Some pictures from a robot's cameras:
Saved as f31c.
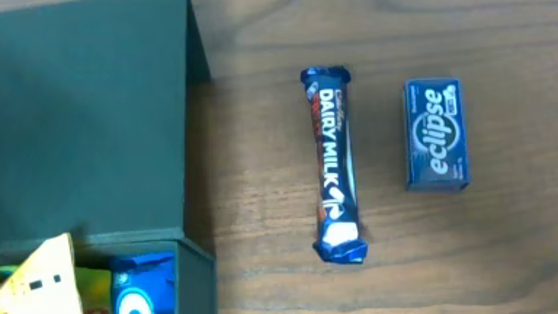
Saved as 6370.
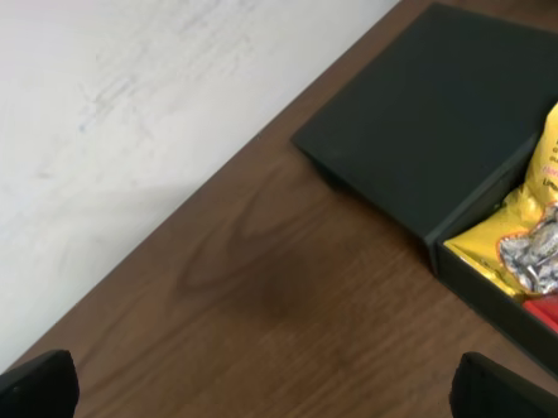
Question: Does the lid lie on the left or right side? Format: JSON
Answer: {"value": "right"}

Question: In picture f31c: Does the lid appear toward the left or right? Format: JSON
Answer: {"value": "left"}

